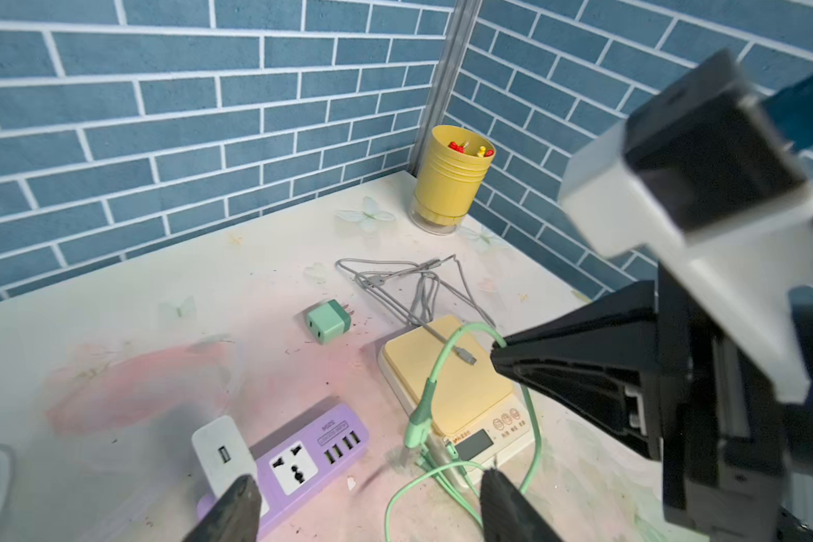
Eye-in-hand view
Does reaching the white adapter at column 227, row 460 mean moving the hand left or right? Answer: left
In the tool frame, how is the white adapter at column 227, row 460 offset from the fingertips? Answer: left 10.6 cm; down 14.3 cm; forward 11.3 cm
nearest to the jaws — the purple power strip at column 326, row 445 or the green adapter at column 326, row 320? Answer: purple power strip
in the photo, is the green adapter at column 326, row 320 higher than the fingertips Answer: yes
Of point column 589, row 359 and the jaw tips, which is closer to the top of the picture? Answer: point column 589, row 359
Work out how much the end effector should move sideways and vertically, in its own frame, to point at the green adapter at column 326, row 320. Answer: left 5.4 cm; down 15.6 cm
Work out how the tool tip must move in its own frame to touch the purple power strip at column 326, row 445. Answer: left 4.1 cm; down 19.7 cm; forward 16.9 cm
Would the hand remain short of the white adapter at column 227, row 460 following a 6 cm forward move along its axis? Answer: yes
